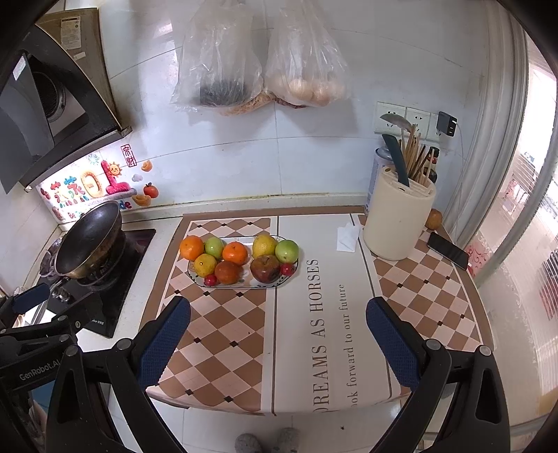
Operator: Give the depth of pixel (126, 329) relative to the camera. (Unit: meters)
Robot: 0.42
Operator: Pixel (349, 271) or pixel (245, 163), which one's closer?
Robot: pixel (349, 271)
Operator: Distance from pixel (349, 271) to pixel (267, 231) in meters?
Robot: 0.26
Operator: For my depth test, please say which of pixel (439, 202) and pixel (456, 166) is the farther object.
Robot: pixel (439, 202)
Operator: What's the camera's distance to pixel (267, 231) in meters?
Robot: 0.63
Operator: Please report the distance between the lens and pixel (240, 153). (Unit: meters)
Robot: 0.56
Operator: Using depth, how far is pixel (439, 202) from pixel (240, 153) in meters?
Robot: 0.73
